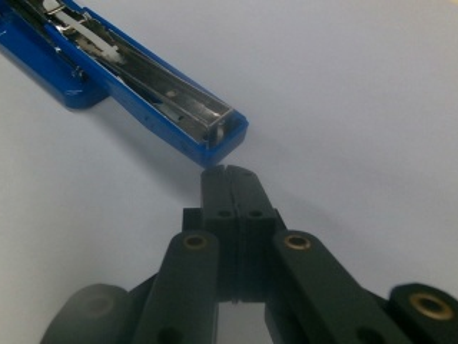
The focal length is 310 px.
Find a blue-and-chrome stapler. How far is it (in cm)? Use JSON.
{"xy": [88, 62], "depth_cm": 14.2}
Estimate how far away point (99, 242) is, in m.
0.129
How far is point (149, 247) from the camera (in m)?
0.129
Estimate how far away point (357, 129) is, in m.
0.167
